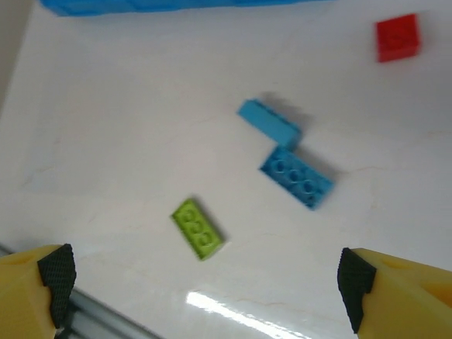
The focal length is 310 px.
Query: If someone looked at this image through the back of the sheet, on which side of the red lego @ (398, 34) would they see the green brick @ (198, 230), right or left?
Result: right
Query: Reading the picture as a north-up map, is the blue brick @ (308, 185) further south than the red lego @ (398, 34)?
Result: yes
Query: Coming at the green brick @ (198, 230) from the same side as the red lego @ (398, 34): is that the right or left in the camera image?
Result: right
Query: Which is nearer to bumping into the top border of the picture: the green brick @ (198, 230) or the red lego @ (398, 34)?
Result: the red lego
